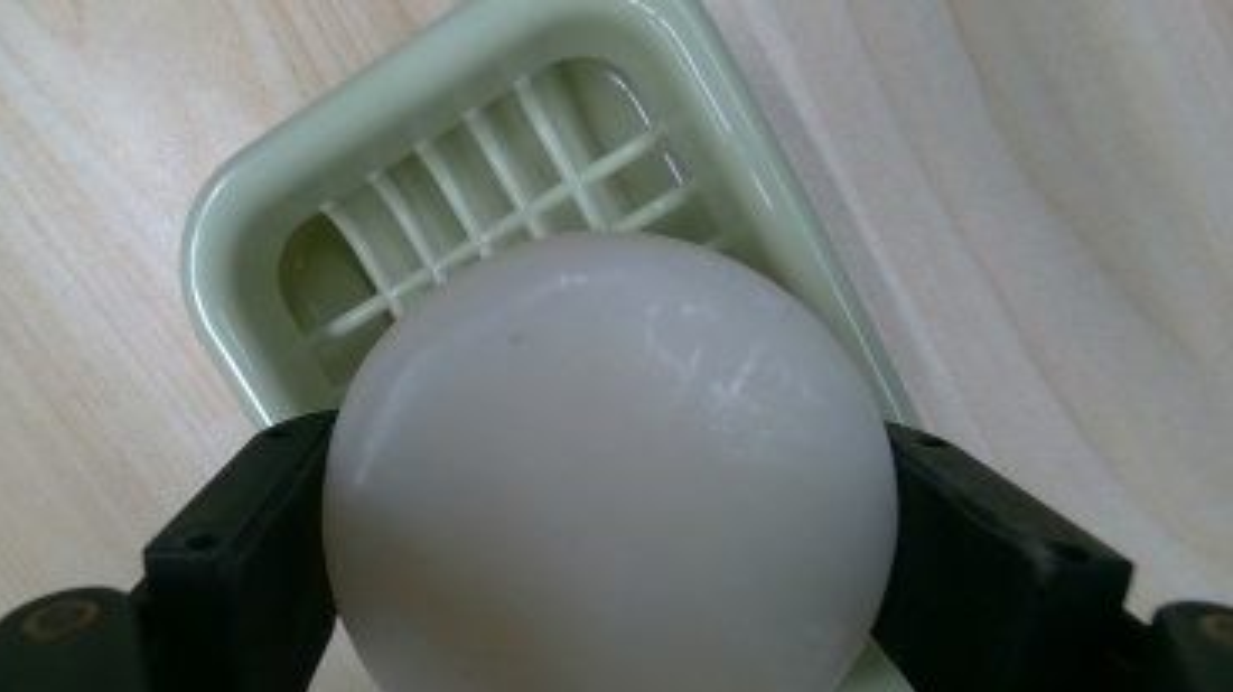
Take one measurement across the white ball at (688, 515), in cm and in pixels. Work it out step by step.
Actual size ~ 6.3 cm
Edges: (327, 515), (895, 515)
Apparent size = 895 - 327 = 568 px
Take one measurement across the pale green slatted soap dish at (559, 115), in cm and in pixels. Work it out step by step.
Actual size ~ 8.5 cm
Edges: (192, 214), (811, 211)
Apparent size = sqrt((811 - 192)**2 + (214 - 211)**2) = 619 px
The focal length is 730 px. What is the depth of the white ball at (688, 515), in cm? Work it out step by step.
Depth = focal length * actual size / apparent size = 730 * 6.3 / 568 = 8.1 cm
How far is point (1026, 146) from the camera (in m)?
0.122
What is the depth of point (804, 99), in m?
0.123
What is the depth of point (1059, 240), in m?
0.124
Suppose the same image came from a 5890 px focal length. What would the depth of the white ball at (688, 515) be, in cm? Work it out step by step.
Depth = focal length * actual size / apparent size = 5890 * 6.3 / 568 = 65.3 cm
